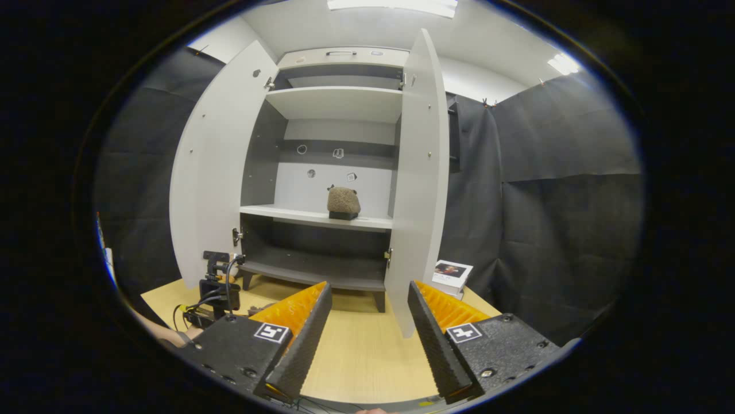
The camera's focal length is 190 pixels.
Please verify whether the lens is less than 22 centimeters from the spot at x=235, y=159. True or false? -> False
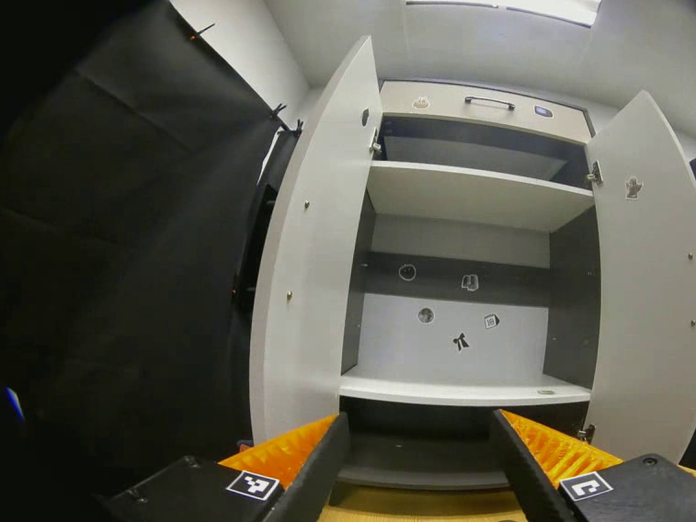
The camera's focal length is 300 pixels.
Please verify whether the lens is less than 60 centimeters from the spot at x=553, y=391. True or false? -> True
